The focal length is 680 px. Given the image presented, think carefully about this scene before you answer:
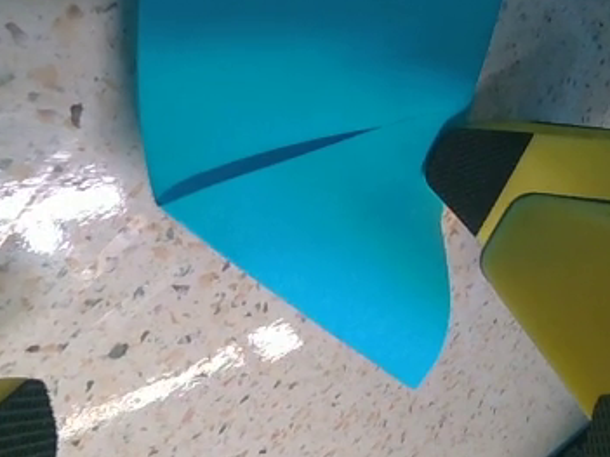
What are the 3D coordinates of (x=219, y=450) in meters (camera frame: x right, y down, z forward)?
(-0.020, 0.052, 0.164)

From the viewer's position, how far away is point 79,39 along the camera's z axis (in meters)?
0.091

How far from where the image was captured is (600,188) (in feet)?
0.546

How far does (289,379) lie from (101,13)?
10.7 cm

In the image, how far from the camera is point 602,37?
0.201 metres

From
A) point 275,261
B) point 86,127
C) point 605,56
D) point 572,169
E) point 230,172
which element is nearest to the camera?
point 86,127

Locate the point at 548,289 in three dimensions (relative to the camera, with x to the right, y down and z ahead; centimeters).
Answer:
(3.8, 0.9, 10.5)

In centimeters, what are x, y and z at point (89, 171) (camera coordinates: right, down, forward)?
(-3.3, -0.9, 10.2)

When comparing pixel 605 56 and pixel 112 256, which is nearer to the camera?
pixel 112 256

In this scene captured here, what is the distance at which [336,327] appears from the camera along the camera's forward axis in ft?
0.554

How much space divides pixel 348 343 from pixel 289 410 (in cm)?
2.3

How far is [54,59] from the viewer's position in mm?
90

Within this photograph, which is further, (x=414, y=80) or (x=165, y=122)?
(x=414, y=80)

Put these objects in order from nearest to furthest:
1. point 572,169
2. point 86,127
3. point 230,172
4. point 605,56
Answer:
point 86,127, point 230,172, point 572,169, point 605,56

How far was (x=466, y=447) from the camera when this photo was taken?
29.5cm

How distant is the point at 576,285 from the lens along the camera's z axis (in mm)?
102

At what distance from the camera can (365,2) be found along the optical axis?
12.3 cm

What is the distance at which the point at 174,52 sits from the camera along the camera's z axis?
0.331 feet

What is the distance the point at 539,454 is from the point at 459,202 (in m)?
0.280

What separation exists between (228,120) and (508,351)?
0.647 ft

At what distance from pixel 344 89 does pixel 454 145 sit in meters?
0.042

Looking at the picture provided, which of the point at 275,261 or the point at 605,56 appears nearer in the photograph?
the point at 275,261

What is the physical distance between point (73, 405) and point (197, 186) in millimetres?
46
